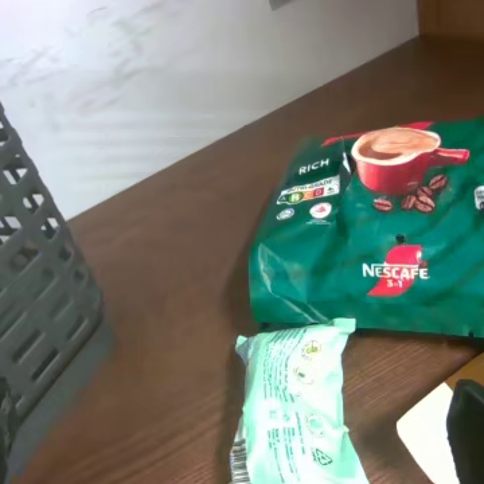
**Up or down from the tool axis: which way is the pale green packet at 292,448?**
down

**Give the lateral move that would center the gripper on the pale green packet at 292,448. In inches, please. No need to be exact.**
right 1

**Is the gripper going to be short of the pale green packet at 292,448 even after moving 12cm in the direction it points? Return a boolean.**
False

